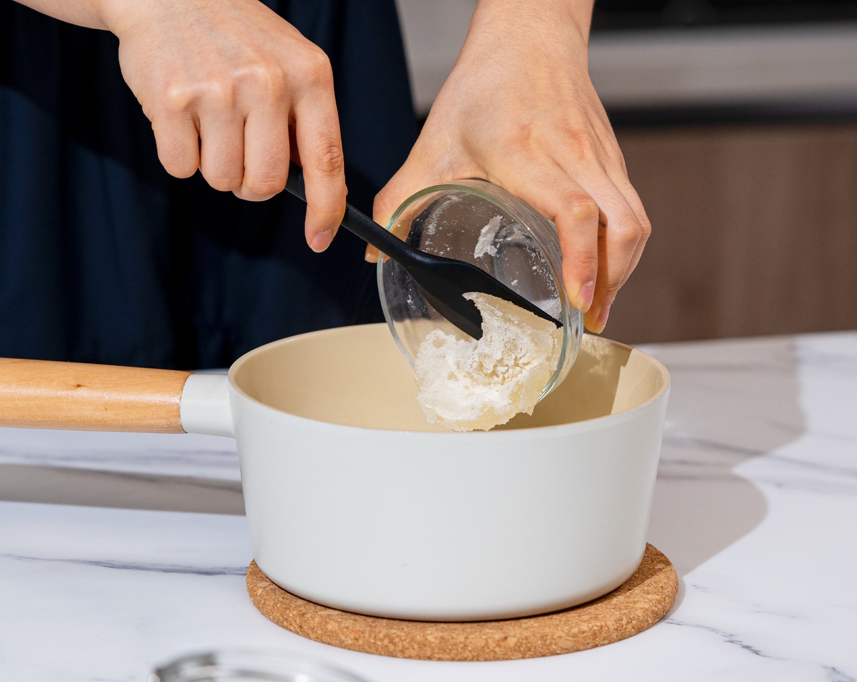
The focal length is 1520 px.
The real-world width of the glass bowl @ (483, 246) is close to 95 mm.
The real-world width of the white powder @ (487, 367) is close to 67 mm.
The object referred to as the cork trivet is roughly 149 mm long.
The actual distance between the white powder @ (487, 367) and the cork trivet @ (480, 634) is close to 145 mm.
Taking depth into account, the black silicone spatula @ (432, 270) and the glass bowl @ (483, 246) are 45 mm apart.
